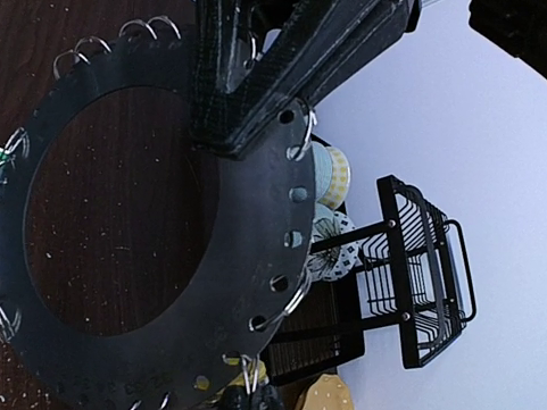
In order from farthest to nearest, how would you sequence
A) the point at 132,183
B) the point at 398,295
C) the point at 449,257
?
1. the point at 449,257
2. the point at 132,183
3. the point at 398,295

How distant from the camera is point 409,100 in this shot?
741mm

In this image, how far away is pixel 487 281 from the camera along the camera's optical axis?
1.902 feet

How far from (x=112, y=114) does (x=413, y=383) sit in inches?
25.15

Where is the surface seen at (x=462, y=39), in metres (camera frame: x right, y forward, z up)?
(0.400, 0.692, 0.341)

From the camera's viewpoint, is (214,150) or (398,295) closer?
(214,150)

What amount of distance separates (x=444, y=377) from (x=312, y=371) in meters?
0.25

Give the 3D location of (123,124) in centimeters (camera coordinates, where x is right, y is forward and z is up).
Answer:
(-18.2, 43.8, 9.8)

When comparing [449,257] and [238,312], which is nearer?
[238,312]

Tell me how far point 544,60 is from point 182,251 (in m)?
0.43

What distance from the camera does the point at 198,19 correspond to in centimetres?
10.6

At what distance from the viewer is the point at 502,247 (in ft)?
1.90

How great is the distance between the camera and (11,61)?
1.064 ft

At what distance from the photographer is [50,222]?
32.9 centimetres

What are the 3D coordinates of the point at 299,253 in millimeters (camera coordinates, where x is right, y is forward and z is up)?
(7, 99, -13)

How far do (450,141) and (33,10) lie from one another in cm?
70.5

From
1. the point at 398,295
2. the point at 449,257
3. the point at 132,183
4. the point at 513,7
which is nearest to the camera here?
the point at 513,7

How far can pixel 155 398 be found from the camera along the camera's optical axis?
4.04 inches

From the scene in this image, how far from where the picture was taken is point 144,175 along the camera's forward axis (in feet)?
1.47

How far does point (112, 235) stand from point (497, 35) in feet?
1.26

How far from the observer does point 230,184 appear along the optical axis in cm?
10.7

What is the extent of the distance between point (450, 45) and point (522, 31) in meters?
0.74

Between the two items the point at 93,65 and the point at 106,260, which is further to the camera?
the point at 106,260
